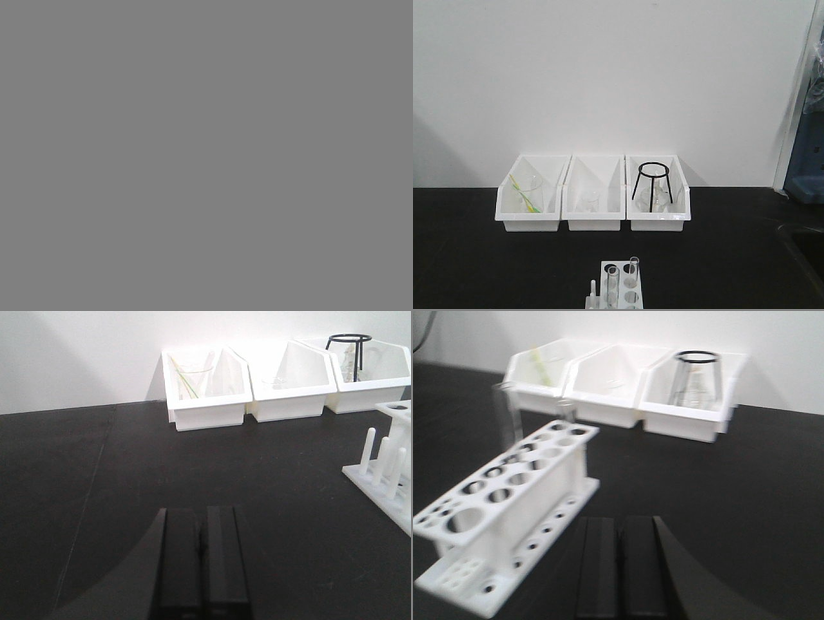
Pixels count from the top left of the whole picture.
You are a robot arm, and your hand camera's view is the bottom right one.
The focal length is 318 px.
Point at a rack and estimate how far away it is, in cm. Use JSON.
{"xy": [509, 503], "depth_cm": 30.0}
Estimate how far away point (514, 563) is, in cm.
33.8
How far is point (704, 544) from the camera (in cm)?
38.4
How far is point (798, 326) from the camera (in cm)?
62.8
